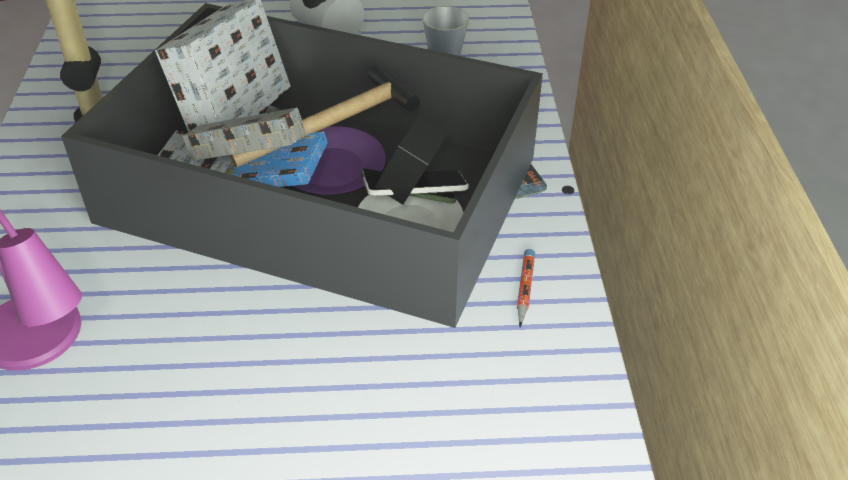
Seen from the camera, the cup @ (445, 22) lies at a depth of 1.76m.
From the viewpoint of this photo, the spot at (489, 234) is 1.33m away.
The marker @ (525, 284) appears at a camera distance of 1.30m.
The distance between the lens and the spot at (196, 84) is 1.36m.
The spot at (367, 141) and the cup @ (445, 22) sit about 0.37m from each other.
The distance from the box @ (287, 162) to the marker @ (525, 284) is 0.38m.
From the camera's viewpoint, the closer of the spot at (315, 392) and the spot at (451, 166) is the spot at (315, 392).
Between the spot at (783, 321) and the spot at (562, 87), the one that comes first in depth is the spot at (783, 321).
